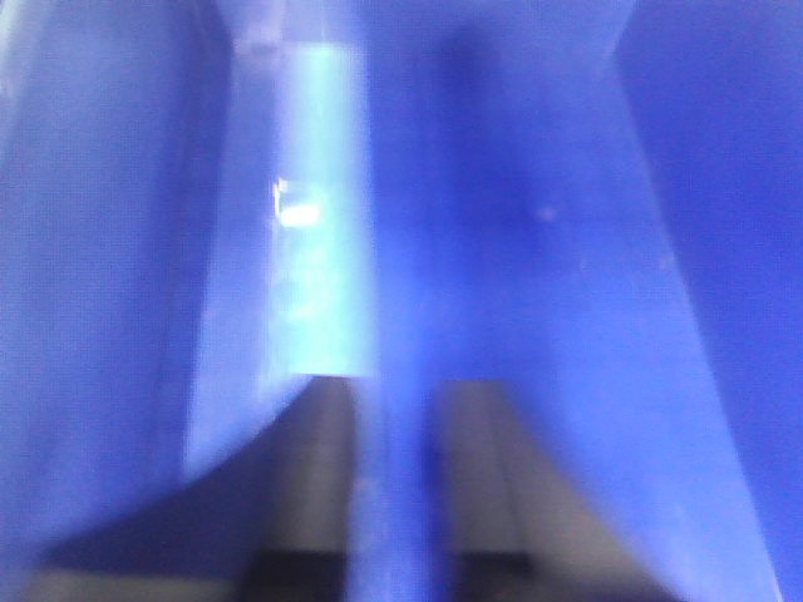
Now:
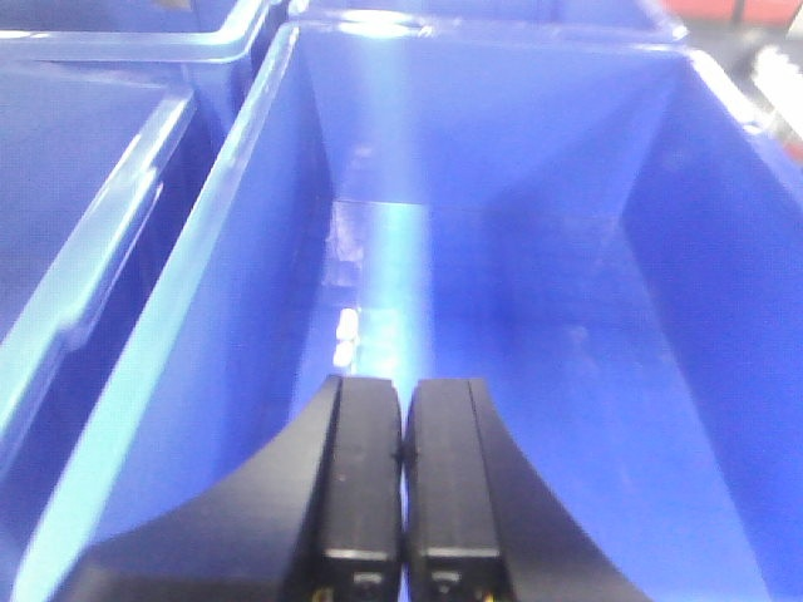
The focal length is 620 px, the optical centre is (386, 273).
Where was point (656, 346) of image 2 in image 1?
[658, 245]
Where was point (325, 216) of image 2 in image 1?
[223, 74]
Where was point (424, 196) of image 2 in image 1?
[356, 33]
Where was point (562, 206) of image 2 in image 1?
[540, 40]
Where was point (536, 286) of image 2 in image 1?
[507, 167]
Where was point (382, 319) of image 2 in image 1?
[306, 235]
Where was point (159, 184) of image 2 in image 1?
out of view
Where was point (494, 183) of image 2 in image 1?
[450, 13]
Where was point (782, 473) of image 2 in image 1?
out of view
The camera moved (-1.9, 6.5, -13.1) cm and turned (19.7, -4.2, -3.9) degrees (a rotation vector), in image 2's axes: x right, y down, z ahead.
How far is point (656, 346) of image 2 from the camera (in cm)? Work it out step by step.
Match in image 1: (658, 245)
Lens distortion: small
Without the rotation = (658, 245) rotated by (-19.7, 4.2, 3.9) degrees = (724, 489)
Disparity in y = 489 − 346 = 143 px
Pixels from centre = 489 − 273 = 216 px
Depth = (focal length × move down − pixels from centre × move ahead) / disparity = (620 × 6.5 − 216 × (-13.1)) / 143 = (4030 − (-2829.6)) / 143 = 6859.6 / 143 = 48.0 cm
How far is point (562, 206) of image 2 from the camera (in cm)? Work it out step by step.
Match in image 1: (540, 40)
Lens distortion: small
Without the rotation = (540, 40) rotated by (-19.7, 4.2, 3.9) degrees = (586, 273)
Disparity in y = 273 − 206 = 67 px
Pixels from centre = 273 − 273 = 0 px
Depth = (focal length × move down − pixels from centre × move ahead) / disparity = (620 × 6.5 − 0 × (-13.1)) / 67 = (4030 − 0) / 67 = 4030 / 67 = 60.1 cm
